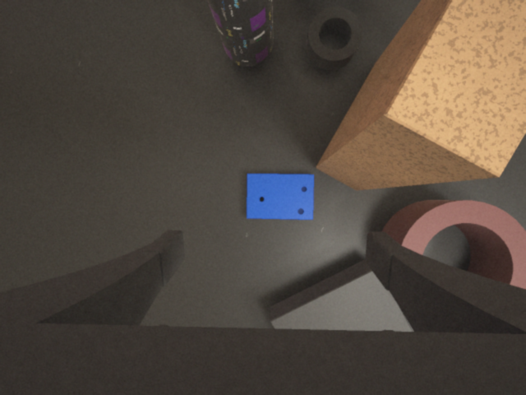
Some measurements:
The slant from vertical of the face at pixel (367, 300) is 90 deg.
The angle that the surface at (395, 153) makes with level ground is 90 deg.
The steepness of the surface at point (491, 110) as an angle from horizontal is 0 deg.
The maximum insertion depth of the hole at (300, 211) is 0.6 cm.
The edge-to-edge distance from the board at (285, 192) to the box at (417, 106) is 0.8 cm.
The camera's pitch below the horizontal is 87 deg.
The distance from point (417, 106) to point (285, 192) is 17.7 cm.
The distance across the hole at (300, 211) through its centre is 0.7 cm.
